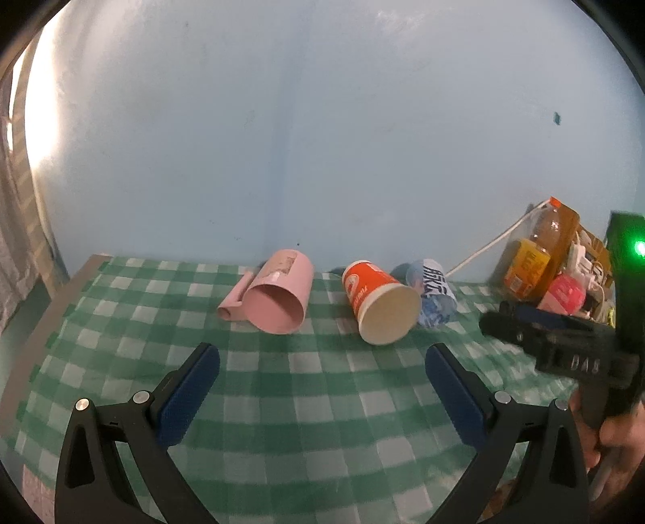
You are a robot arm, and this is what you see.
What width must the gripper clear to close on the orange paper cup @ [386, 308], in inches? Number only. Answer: 3
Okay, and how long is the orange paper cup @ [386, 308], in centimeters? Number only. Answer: 11
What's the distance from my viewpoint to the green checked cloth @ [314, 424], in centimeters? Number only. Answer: 20
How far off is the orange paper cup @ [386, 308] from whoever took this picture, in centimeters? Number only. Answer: 28
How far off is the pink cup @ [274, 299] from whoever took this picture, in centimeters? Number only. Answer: 32
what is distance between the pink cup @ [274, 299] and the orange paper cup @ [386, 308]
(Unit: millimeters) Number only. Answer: 143
